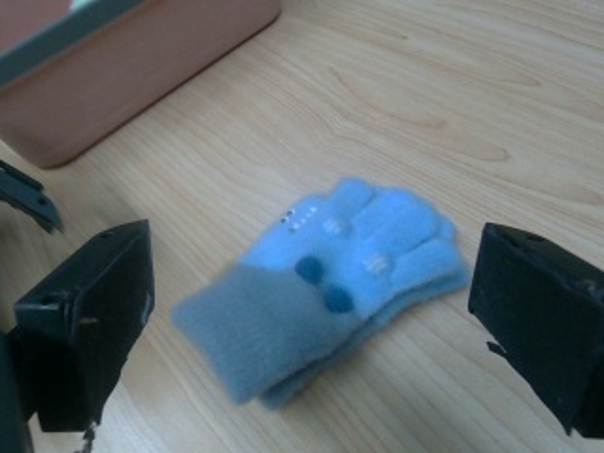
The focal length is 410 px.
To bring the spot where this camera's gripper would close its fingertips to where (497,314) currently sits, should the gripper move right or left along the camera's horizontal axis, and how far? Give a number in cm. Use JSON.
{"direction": "right", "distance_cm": 4.1}

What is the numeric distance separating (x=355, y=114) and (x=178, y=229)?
0.454ft

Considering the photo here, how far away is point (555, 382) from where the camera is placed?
2.97 inches

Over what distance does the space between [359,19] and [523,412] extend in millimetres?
296

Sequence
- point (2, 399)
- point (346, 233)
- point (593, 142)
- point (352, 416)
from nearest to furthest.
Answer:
point (2, 399) < point (352, 416) < point (346, 233) < point (593, 142)

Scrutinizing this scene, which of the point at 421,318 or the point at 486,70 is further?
the point at 486,70

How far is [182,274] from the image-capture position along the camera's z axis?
0.229 metres

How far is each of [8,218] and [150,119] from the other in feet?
0.400

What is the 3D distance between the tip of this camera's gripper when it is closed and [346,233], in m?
0.101

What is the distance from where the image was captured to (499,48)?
0.958ft

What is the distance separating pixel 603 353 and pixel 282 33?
33.5 centimetres

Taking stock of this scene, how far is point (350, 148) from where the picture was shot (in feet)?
0.859

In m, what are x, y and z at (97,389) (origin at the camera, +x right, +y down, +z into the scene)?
(-0.035, 0.028, 0.068)

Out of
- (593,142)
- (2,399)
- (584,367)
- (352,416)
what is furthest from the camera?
(593,142)

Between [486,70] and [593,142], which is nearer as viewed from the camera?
[593,142]

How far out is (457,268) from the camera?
7.93 inches

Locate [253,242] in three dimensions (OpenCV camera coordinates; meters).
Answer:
(-0.028, 0.009, 0.233)

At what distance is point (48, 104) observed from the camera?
253 millimetres

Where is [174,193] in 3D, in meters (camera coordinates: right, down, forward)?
(-0.083, -0.022, 0.262)

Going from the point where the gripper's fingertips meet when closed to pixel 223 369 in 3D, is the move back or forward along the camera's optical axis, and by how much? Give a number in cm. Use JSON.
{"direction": "forward", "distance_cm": 5.8}

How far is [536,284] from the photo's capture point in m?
0.078

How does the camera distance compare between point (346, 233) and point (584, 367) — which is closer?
point (584, 367)

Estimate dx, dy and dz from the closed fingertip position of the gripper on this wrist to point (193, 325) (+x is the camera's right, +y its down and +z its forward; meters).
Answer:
(-0.050, 0.039, 0.070)

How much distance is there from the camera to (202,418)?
0.186 meters

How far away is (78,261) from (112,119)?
0.258 metres

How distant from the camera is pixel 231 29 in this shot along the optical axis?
32.1 cm

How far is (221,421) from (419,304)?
108 millimetres
